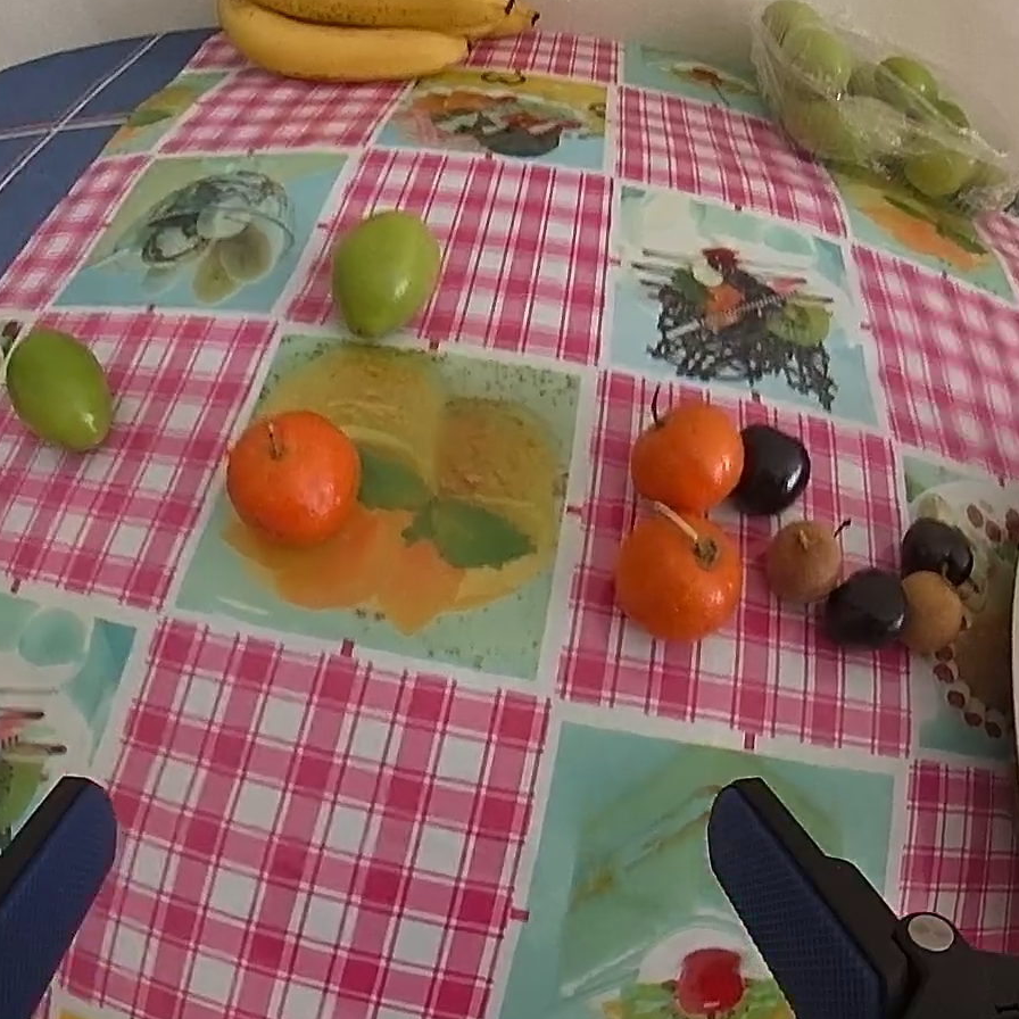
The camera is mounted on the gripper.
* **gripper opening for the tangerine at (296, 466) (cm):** 4
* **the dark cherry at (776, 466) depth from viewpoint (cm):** 20
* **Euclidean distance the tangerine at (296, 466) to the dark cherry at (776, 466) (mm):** 151
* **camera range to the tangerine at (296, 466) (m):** 0.20
